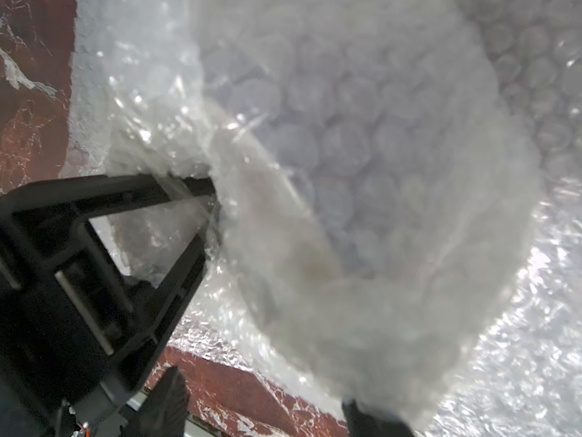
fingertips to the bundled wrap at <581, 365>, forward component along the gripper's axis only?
~41 mm
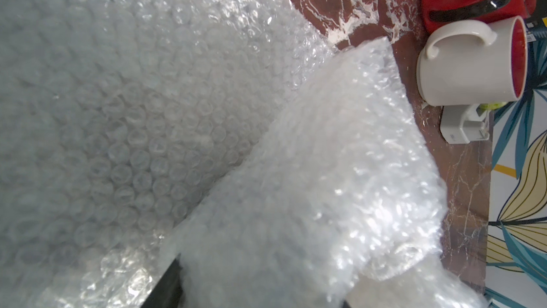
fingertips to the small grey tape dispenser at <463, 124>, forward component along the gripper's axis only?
~229 mm
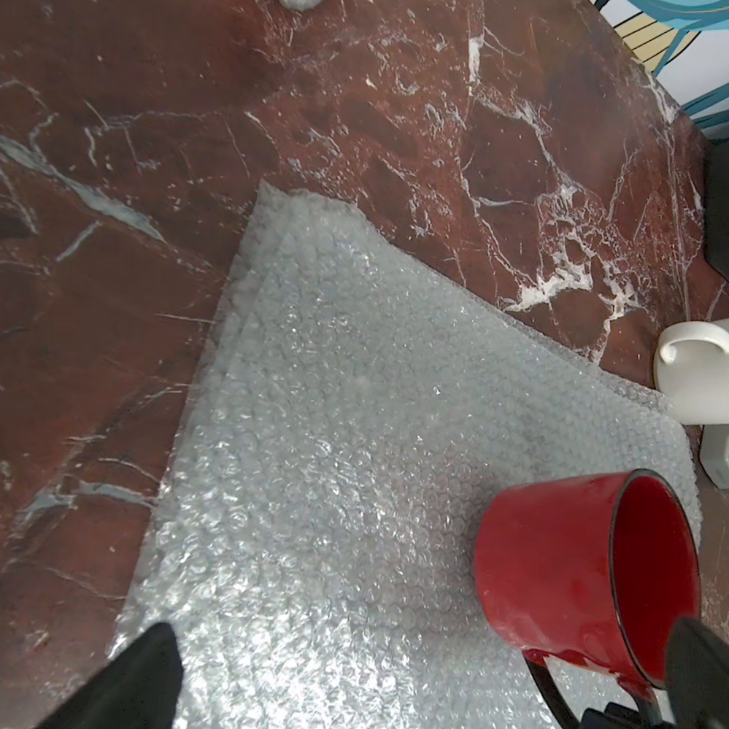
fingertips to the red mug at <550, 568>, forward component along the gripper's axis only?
~103 mm
